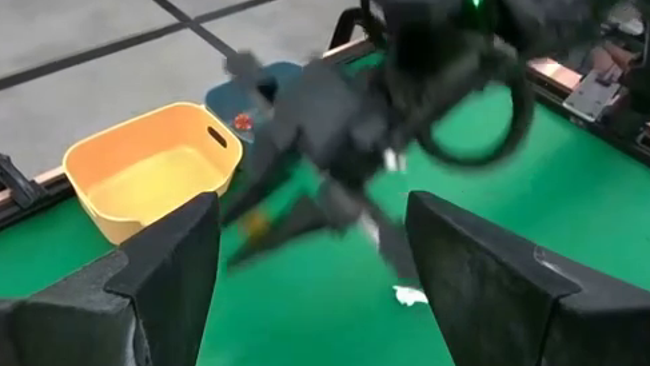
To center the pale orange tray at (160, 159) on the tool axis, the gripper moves 13.5 centimeters left and 12.9 centimeters down.
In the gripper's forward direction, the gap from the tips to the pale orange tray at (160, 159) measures 33.9 centimeters.
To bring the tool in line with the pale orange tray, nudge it left.
